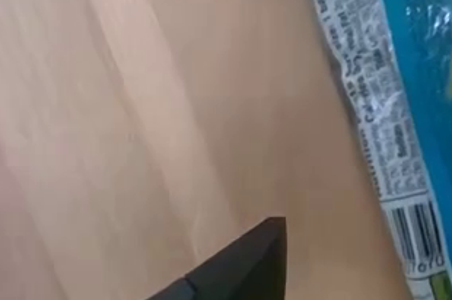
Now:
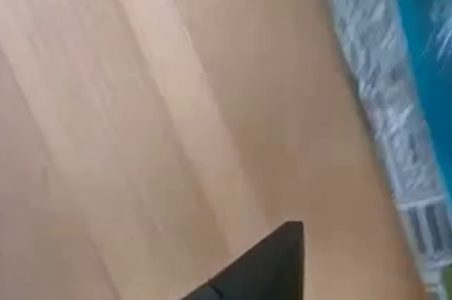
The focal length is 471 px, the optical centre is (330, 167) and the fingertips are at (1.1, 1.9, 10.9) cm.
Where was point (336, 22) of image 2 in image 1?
[316, 1]
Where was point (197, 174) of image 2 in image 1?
[166, 179]
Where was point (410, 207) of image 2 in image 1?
[396, 207]
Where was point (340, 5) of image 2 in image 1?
out of view
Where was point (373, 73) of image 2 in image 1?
[357, 56]
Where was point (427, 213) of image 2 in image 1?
[415, 214]
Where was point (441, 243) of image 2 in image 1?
[430, 248]
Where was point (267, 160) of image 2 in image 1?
[245, 164]
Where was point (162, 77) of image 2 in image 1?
[128, 75]
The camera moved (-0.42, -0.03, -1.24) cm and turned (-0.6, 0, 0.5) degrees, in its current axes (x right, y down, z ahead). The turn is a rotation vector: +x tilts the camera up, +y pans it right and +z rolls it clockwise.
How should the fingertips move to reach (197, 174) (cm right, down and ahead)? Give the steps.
Match in image 1: (166, 179)
Lens distortion: small
Without the rotation = (166, 179) rotated by (0.6, 0, -0.5) degrees = (166, 175)
Disparity in x = 166 - 197 = -31 px
Pixels from centre = 166 - 330 = -164 px
Depth = (focal length × move right - pixels from centre × move ahead) / disparity = (471 × (-0.42) - (-164) × (-1.24)) / (-31) = (-197.82 - 203.36) / (-31) = -401.18 / (-31) = 12.9 cm
Right of the camera = (x - centre x) × depth / focal length = (197 - 330) × 12.9 / 471 = -3.6 cm
Down from the camera = (y - centre y) × depth / focal length = (174 - 167) × 12.9 / 471 = 0.2 cm
Offset = (right, down, depth) - fingertips = (-3.6, 0.2, 12.9) - (1.1, 1.9, 10.9) = (-4.7, -1.7, 2.0) cm
Between the fingers? no
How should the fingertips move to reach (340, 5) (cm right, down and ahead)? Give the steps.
Match in image 1: out of view, so can't triangulate
Depth by eye ≈ 12.4 cm
Right of the camera = (x - centre x) × depth / focal length = (340 - 330) × 12.4 / 471 = 0.3 cm
Down from the camera = (y - centre y) × depth / focal length = (5 - 167) × 12.4 / 471 = -4.3 cm
Offset = (right, down, depth) - fingertips = (0.3, -4.3, 12.4) - (1.1, 1.9, 10.9) = (-0.8, -6.2, 1.5) cm
Between the fingers? no
